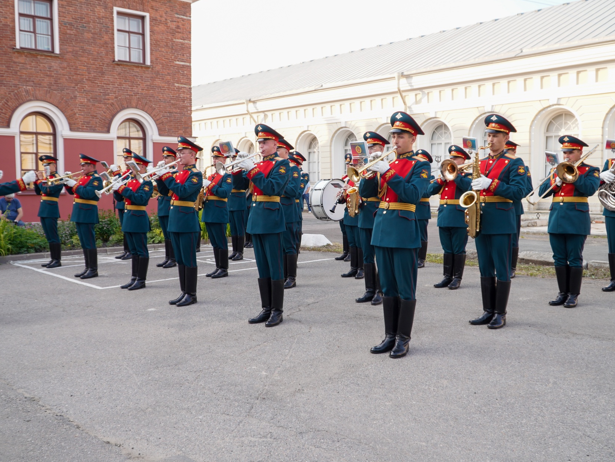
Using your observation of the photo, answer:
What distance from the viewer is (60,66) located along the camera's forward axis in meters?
17.4

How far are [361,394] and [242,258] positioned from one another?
8094 millimetres

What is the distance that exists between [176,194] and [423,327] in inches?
143

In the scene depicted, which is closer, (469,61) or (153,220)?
(153,220)

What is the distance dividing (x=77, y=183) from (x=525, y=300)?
24.0 ft

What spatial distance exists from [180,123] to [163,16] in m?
3.48

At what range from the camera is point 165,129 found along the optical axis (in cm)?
1972

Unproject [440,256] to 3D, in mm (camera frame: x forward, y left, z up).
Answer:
(12010, -2661, -519)

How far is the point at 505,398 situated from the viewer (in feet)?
14.2

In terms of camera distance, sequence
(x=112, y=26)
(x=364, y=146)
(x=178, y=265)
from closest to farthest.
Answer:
1. (x=178, y=265)
2. (x=364, y=146)
3. (x=112, y=26)

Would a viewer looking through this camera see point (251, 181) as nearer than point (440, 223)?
Yes

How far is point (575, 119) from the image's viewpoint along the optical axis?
66.5 feet

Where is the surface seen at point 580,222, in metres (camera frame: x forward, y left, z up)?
(7.34, -3.32, 0.10)

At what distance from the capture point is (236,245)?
1223 cm

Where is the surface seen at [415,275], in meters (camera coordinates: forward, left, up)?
(5.59, -1.01, -0.42)

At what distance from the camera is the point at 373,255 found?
315 inches

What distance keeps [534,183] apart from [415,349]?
682 inches

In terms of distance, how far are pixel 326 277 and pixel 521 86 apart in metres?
14.6

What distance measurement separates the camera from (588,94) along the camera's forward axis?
19.5 meters

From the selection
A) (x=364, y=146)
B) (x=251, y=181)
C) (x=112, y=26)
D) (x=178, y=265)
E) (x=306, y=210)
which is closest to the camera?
(x=251, y=181)

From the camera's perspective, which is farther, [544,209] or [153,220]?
[544,209]

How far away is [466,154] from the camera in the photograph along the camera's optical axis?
9.26 meters

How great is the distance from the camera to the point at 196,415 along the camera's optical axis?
4.06 m
